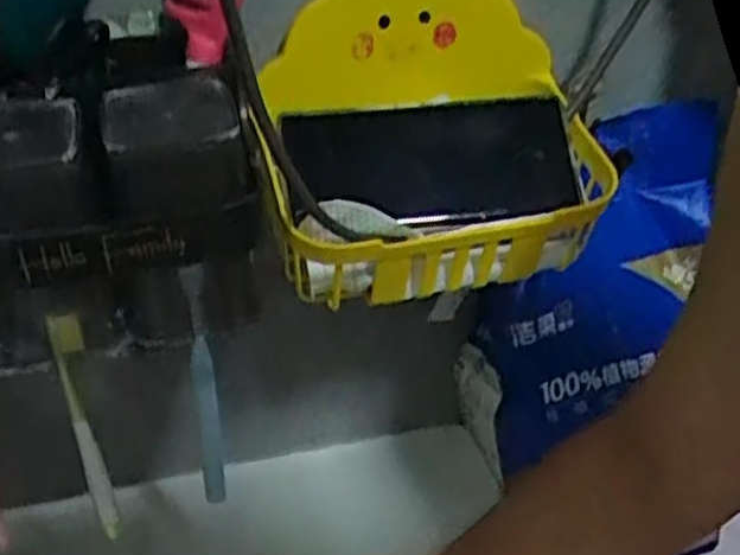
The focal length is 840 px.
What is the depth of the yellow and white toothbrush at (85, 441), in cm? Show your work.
Opposite edges: (64, 314), (110, 538)
True span across the line of sight ≈ 12.4 cm
Span in the image = √((110 − 64)² + (538 − 314)²) = 229 px
Depth = focal length × true span ÷ span in the image = 840 × 12.4 ÷ 229 = 45.5 cm
